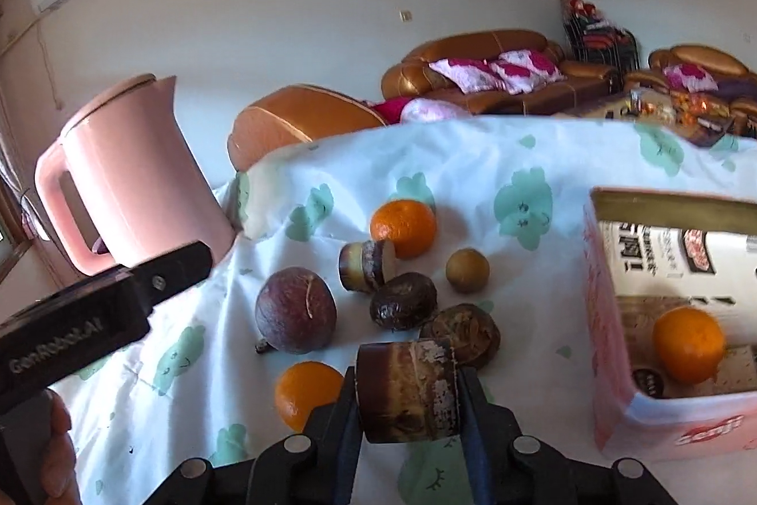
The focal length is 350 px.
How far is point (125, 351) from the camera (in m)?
0.24
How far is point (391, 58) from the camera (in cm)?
229.2
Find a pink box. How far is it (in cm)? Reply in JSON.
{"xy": [634, 423], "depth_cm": 9.6}
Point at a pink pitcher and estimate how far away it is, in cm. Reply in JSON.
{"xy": [147, 198], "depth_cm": 25.7}
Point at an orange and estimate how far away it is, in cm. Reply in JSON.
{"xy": [310, 384], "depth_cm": 15.2}
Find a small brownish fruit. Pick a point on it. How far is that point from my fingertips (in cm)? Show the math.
Where the fingertips would meet: at (411, 383), depth ≈ 12.9 cm
Small brownish fruit: at (466, 268), depth ≈ 20.6 cm
Forward = object depth - fingertip depth = 20.6 - 12.9 = 7.7 cm
Right of the fingertips ≈ 3.3 cm
Down from the fingertips ≈ -4.7 cm
Straight-line distance = √(forward² + right² + down²) = √(7.7² + 3.3² + (-4.7)²) = 9.6 cm
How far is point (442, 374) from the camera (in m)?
0.10
